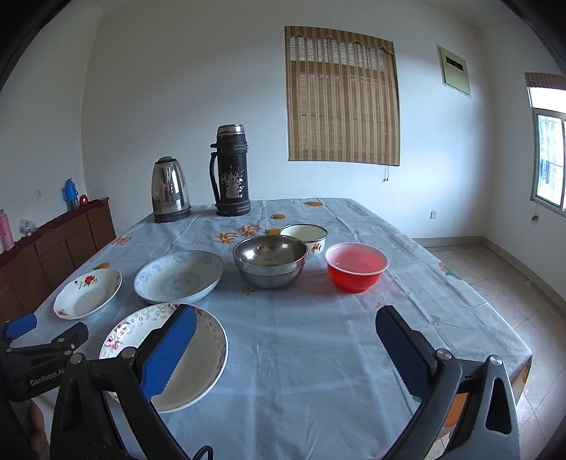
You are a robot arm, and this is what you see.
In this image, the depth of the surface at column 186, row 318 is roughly 9.8 cm.
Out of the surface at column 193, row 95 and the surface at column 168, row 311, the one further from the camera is the surface at column 193, row 95.
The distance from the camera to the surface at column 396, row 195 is 211.7 cm.
